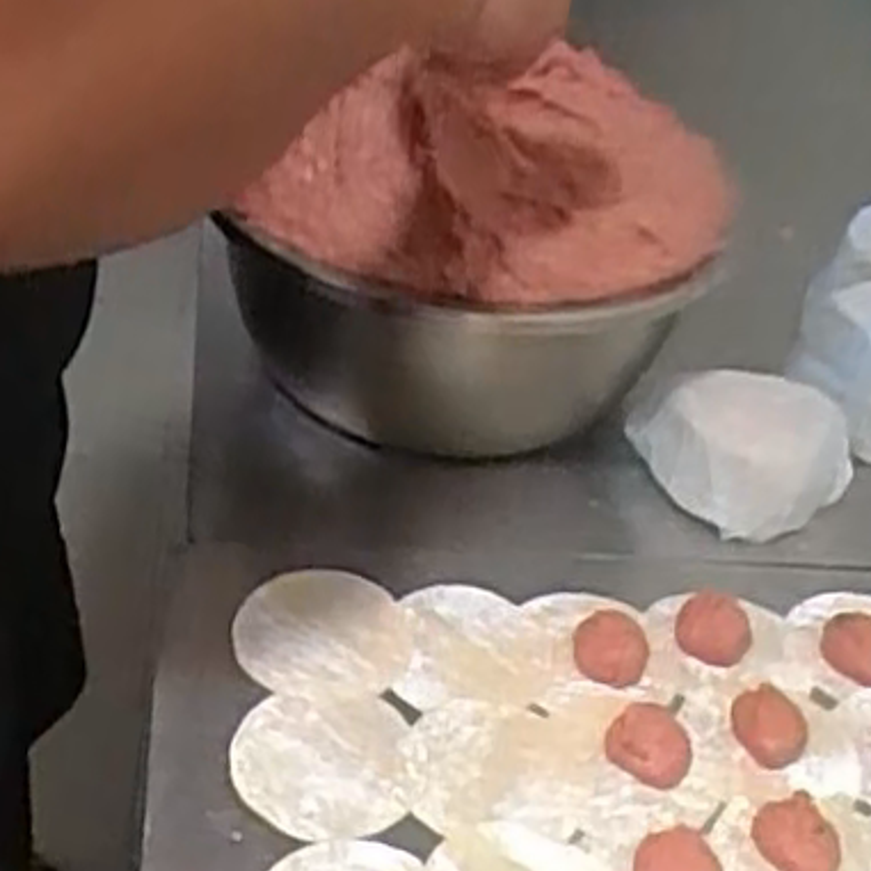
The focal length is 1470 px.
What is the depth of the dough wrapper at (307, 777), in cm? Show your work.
Opposite edges: (228, 767), (403, 767)
Physical span ≈ 7.5 cm
Span in the image = 403 - 228 = 175 px
Depth = focal length * physical span / span in the image = 1470 * 7.5 / 175 = 63.0 cm
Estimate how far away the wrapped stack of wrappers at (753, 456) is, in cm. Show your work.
Opposite edges: (626, 438), (849, 440)
Physical span ≈ 11.8 cm
Span in the image = sqrt((849 - 626)^2 + (440 - 438)^2) = 223 px
Depth = focal length * physical span / span in the image = 1470 * 11.8 / 223 = 77.8 cm
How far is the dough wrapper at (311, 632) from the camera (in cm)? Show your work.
Opposite edges: (230, 632), (413, 632)
Physical span ≈ 8.5 cm
Span in the image = 413 - 230 = 183 px
Depth = focal length * physical span / span in the image = 1470 * 8.5 / 183 = 68.3 cm
